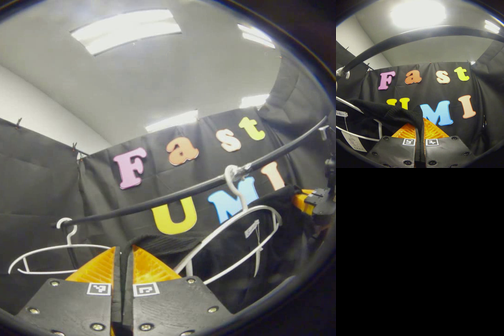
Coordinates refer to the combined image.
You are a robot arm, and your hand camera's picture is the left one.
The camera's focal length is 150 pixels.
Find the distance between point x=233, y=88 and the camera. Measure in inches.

About 94.9 in

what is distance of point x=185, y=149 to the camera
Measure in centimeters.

About 122.8 cm

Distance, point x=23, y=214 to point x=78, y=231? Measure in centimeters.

About 46.0 cm

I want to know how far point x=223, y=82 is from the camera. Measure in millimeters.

About 2243 mm

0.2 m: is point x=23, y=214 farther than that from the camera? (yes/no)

Yes

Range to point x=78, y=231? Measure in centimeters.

About 86.5 cm

